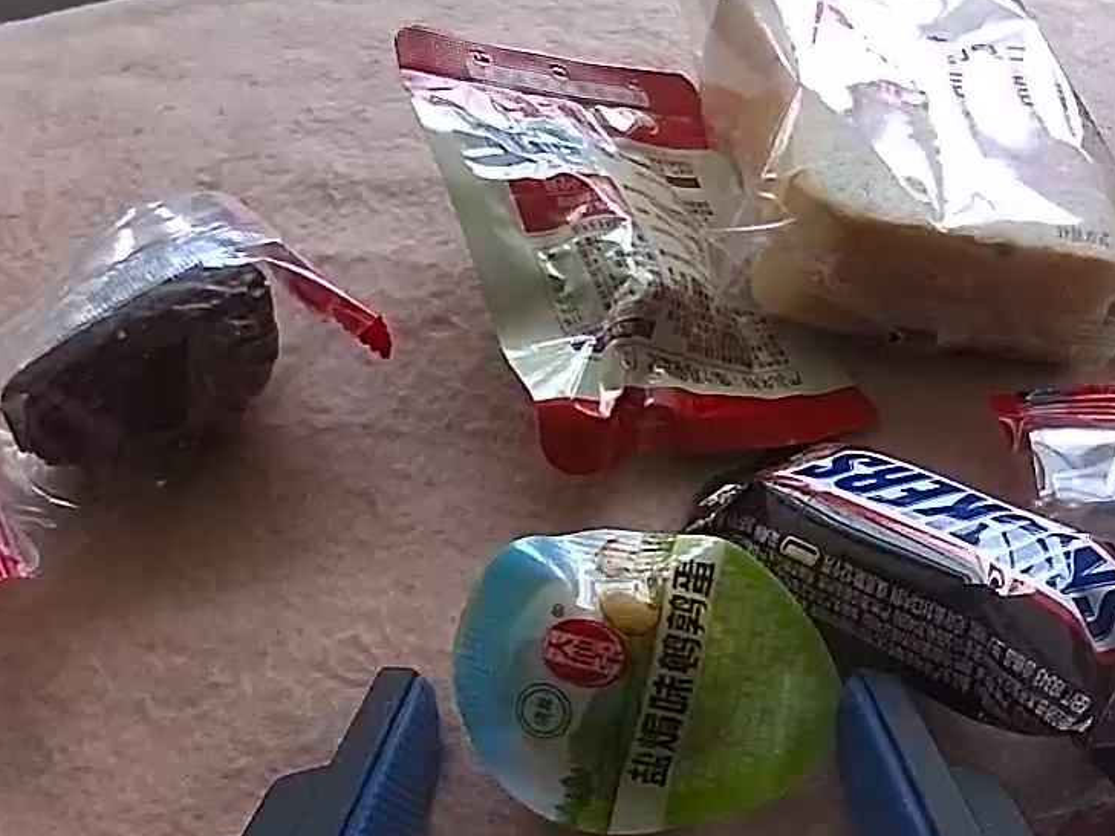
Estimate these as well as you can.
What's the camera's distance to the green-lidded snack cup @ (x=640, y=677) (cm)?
Looks like 10.6 cm.

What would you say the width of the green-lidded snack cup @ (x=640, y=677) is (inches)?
The green-lidded snack cup @ (x=640, y=677): about 1.9 in.

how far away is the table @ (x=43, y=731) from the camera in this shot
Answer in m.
0.110 m.

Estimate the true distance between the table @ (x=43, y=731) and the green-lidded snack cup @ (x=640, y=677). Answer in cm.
Best guess: 8.6 cm.

